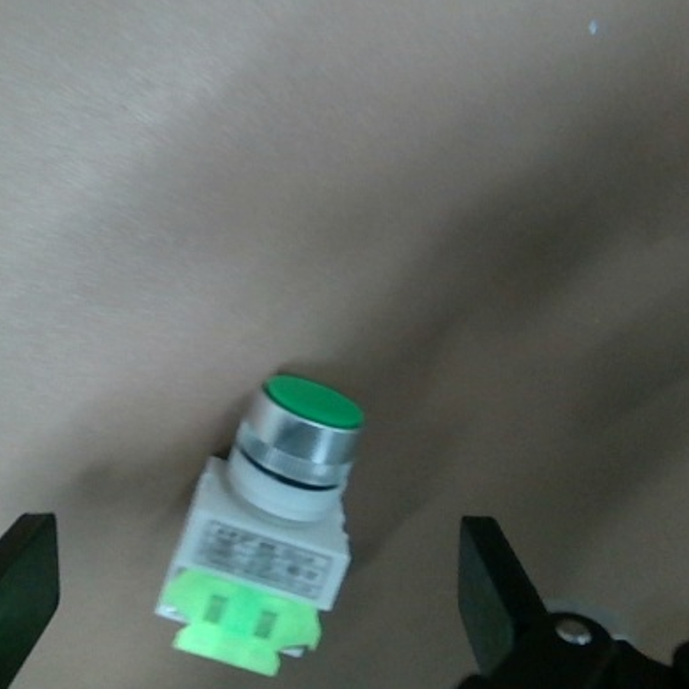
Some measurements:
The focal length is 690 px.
From the end effector fingertips to the green button seen at column 268, row 543 it is 0.010 m.
